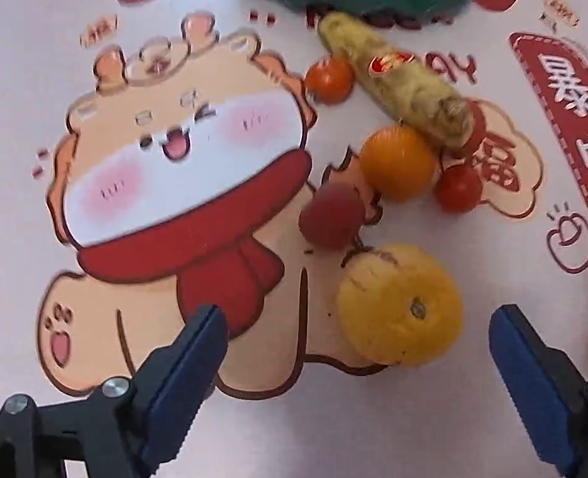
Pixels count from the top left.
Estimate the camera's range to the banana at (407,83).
That's 18 centimeters.
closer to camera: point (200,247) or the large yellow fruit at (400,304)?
That's the large yellow fruit at (400,304).
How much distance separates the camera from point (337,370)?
That's 18 centimeters.
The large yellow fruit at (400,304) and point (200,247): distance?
~11 centimeters
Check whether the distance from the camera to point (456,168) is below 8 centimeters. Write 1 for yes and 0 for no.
0
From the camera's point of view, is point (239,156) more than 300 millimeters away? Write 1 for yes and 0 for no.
0
